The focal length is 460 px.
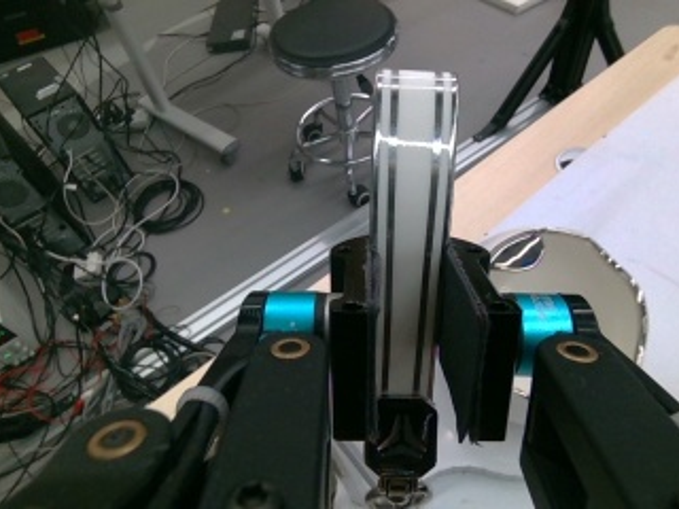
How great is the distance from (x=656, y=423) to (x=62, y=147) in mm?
1589

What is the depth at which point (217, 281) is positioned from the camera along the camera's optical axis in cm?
127.7

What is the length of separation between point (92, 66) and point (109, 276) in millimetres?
1250

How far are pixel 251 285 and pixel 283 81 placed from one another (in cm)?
95.2

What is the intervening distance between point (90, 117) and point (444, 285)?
153.3cm

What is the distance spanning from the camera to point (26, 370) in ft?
3.873

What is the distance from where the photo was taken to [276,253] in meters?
1.306

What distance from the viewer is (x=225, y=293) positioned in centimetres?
124.7

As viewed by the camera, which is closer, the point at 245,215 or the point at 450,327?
the point at 450,327

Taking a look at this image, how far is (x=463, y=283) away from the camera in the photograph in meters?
0.085

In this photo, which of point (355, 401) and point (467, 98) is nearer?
point (355, 401)

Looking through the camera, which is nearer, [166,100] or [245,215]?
[245,215]

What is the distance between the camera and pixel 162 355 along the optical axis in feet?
3.774

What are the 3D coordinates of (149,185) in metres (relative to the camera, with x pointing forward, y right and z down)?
(1.518, -0.613, -0.223)

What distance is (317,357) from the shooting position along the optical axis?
6.9cm

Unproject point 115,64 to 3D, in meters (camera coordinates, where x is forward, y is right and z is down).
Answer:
(2.075, -0.989, -0.841)

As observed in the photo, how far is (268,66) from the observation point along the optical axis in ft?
6.232

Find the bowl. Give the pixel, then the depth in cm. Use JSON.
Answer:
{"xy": [567, 264], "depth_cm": 32.1}
